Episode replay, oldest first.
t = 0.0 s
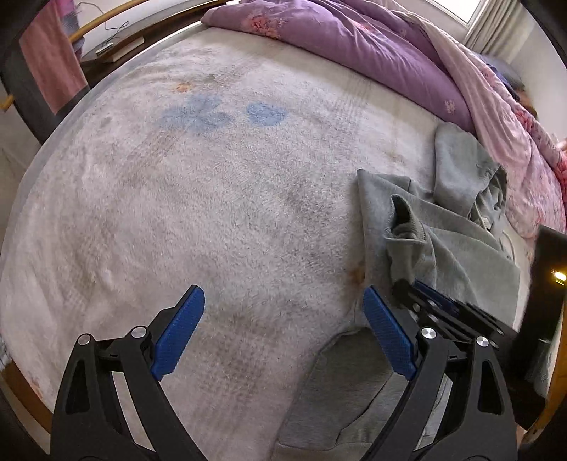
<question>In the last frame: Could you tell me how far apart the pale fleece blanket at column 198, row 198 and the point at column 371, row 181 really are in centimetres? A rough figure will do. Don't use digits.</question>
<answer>Twenty centimetres</answer>
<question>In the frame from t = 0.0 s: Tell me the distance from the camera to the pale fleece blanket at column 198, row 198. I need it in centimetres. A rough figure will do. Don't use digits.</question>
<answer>Twenty-two centimetres</answer>
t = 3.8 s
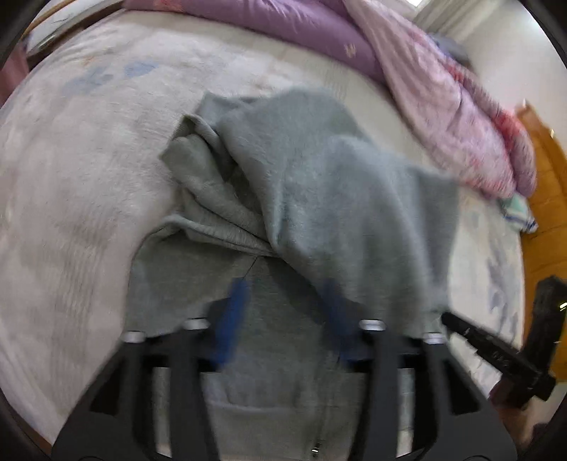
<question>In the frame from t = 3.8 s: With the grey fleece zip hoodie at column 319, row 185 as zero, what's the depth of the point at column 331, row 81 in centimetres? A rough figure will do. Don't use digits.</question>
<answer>Seventeen centimetres</answer>
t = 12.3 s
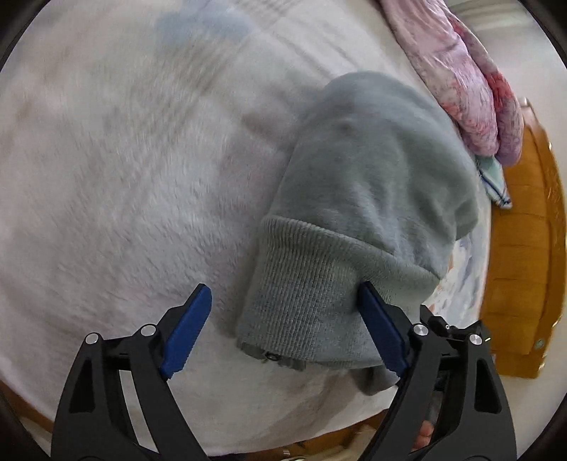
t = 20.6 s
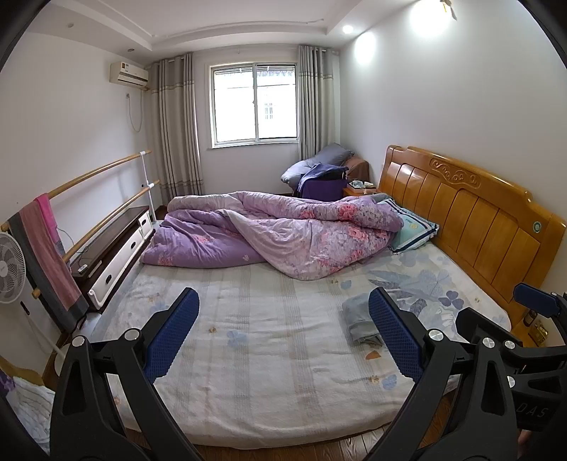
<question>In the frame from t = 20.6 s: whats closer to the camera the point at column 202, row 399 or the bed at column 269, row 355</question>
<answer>The point at column 202, row 399</answer>
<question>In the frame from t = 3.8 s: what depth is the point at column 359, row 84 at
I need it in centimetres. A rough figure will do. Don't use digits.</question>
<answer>Thirty-eight centimetres</answer>
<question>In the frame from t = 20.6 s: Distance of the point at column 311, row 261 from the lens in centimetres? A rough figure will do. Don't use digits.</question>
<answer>Ninety-three centimetres</answer>
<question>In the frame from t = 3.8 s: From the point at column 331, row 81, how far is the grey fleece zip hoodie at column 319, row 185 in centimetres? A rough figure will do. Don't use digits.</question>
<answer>Thirty-one centimetres</answer>
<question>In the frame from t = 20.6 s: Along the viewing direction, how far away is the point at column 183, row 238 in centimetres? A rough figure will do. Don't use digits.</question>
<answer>One hundred seven centimetres</answer>
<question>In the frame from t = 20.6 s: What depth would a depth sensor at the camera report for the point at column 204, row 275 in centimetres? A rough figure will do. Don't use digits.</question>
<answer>Ninety-two centimetres</answer>
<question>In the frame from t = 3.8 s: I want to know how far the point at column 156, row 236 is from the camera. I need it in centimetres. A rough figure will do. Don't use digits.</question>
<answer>Seventeen centimetres</answer>
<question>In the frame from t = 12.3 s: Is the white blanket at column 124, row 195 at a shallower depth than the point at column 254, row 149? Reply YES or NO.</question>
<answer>YES</answer>
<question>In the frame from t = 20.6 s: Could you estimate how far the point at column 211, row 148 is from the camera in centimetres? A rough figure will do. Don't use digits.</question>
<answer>Two hundred eighty-three centimetres</answer>
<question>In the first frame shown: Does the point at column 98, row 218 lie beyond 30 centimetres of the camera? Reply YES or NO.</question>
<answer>NO</answer>
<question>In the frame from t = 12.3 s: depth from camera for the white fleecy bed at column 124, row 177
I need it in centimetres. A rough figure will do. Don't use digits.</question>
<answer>Ten centimetres</answer>
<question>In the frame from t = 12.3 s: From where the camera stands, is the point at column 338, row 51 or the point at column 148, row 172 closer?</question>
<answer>The point at column 148, row 172</answer>
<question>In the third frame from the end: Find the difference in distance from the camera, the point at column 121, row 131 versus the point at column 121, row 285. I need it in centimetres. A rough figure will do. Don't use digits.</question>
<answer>Four centimetres</answer>
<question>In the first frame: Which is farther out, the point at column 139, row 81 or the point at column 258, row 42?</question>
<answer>The point at column 258, row 42</answer>
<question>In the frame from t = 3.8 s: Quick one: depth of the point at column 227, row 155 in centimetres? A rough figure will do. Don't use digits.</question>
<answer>Nineteen centimetres</answer>
